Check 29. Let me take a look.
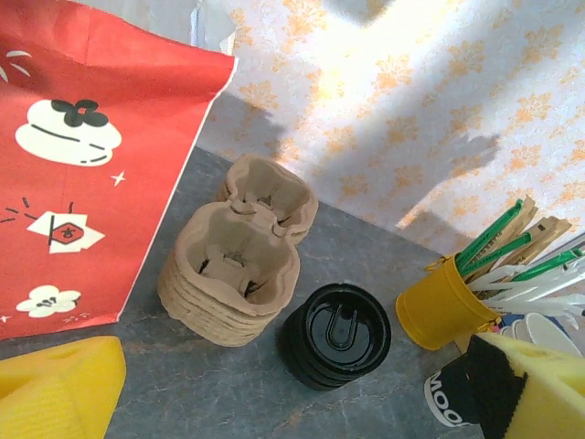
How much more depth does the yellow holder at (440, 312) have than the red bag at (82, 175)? by 29.1 centimeters
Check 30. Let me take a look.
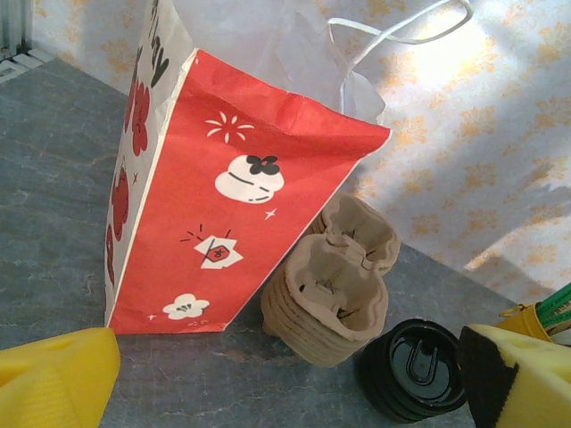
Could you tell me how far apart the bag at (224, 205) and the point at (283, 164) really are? The distance is about 4.5 centimeters.
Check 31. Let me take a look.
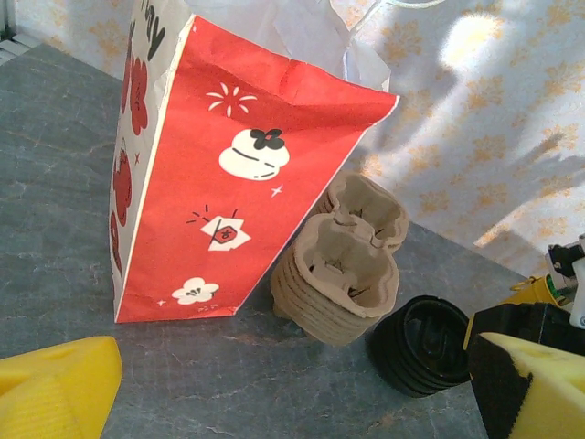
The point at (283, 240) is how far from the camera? Around 27.5 centimeters.
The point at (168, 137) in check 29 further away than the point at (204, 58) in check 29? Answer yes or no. yes
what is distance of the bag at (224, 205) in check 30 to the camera Roughly 21.4 centimeters.
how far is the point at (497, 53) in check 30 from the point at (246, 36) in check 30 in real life Just about 33.0 centimeters.
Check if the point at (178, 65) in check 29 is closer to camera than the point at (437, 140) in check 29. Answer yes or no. yes
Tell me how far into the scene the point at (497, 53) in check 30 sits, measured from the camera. Approximately 44.4 centimeters.
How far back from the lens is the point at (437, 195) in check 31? The camera is 62.4 centimeters from the point at (437, 195) in check 31.
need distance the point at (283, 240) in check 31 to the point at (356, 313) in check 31 Around 9.3 centimeters, point to point.
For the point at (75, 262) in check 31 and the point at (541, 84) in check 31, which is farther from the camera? It would be the point at (541, 84) in check 31.
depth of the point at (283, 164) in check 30 19.9 centimeters or so.
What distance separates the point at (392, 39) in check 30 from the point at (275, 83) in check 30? 22.0 centimeters
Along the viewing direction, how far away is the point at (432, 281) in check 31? Its depth is about 54.5 centimeters.
